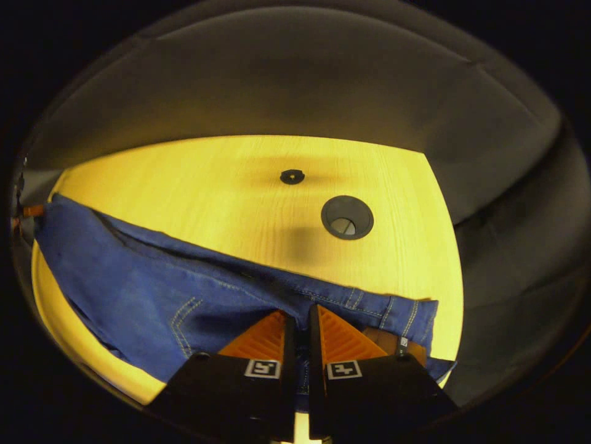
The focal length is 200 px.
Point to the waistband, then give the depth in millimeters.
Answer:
[391,308], 144 millimeters

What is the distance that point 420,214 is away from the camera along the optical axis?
226 millimetres

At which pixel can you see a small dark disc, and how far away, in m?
(292,177), 0.245 m

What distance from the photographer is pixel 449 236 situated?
20.9 cm

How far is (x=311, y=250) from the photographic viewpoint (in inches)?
7.93

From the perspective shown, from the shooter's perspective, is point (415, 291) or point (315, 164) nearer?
point (415, 291)

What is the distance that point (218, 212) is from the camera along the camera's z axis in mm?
220

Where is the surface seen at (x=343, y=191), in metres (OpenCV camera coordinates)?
(0.059, -0.043, 0.236)

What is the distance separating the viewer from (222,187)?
23.7cm

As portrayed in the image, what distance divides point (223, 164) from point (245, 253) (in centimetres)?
15.0

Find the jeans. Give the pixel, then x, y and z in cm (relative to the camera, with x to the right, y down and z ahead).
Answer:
(151, 290), at (-14.6, 7.6, 14.9)

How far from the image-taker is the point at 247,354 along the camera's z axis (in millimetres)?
74

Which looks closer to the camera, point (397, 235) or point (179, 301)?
point (179, 301)

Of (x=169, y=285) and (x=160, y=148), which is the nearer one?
(x=169, y=285)

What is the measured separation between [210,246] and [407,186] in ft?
0.893

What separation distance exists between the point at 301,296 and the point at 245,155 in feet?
0.732

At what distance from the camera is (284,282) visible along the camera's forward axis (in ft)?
0.568

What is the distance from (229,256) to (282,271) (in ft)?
0.189

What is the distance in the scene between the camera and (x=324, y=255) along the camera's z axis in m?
0.199

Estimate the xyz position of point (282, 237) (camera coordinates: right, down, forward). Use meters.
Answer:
(-0.013, 0.018, 0.208)
